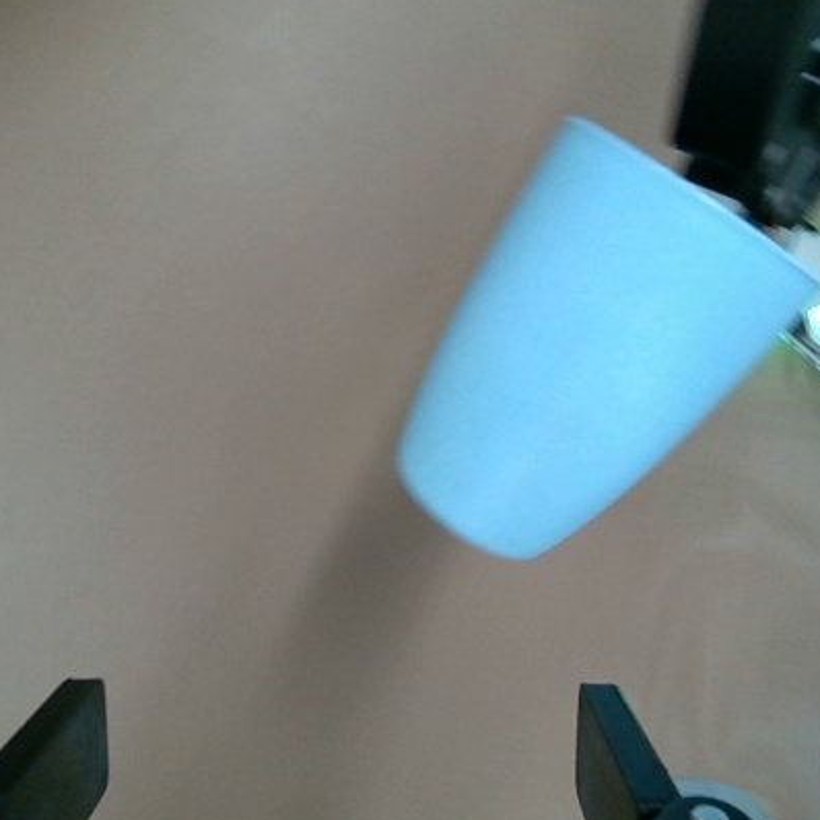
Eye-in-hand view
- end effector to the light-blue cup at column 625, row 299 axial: 13.9 centimetres
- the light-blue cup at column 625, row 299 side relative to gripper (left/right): right
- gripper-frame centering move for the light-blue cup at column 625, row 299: right: 9.5 centimetres and up: 8.6 centimetres
